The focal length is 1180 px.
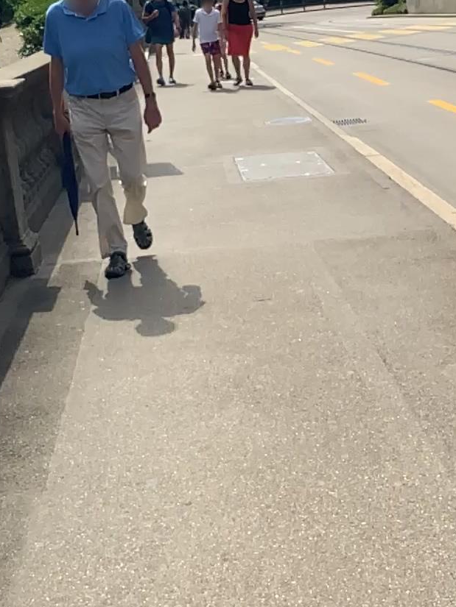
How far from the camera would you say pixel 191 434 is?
3.94 meters

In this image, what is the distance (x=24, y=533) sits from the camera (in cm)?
332

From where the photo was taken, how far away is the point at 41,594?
2.98 metres

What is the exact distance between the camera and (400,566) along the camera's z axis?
118 inches

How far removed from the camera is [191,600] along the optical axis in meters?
2.91

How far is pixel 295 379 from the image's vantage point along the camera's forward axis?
438cm

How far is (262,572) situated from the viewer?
3018mm

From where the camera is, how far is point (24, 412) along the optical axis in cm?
425

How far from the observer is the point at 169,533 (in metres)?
3.26
